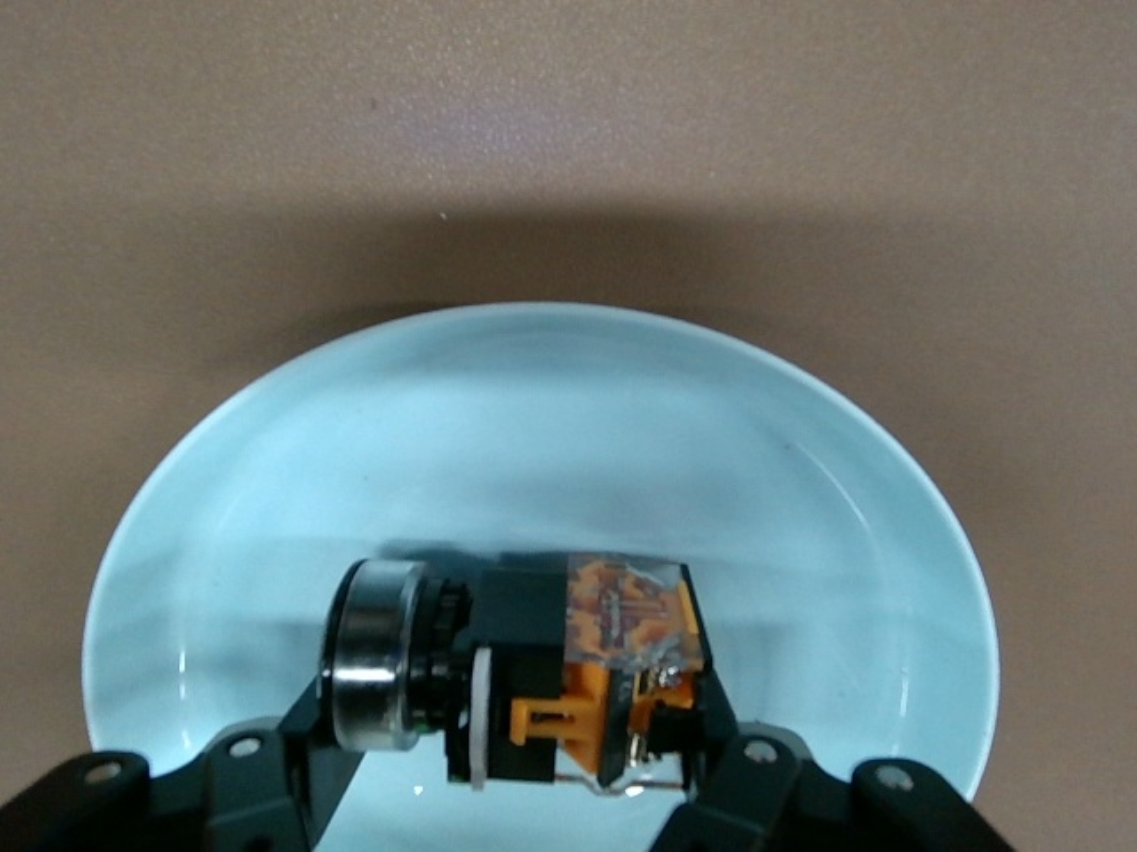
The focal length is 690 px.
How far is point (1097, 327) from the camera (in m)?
0.135
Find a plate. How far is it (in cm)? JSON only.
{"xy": [487, 430], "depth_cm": 13.6}
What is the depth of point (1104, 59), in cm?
12.0
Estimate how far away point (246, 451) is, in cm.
13.0
